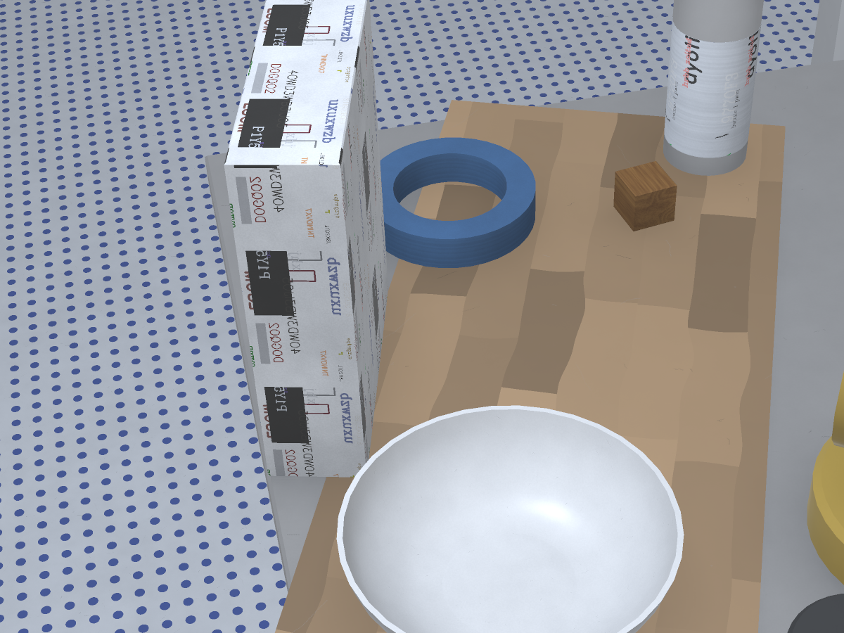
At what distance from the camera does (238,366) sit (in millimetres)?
2265

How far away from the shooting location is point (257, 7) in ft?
9.880

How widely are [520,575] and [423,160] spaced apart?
35.7 centimetres

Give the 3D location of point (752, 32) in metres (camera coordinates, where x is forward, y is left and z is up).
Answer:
(1.059, -0.215, 0.185)

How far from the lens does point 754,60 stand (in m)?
1.079

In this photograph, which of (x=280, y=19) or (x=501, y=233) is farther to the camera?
(x=501, y=233)

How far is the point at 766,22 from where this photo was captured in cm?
290.6

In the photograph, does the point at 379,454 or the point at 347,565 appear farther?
the point at 379,454

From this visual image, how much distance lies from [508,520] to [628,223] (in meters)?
0.279

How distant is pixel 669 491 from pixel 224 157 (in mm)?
471

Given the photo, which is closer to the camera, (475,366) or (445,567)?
(445,567)

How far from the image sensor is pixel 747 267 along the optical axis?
1047 millimetres

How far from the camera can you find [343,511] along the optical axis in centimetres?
83.3

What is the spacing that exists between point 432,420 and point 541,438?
0.061 m

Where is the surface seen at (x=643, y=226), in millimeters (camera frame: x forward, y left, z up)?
(1079, -147, 59)

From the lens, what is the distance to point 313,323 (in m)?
0.844

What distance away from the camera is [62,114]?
276.2cm
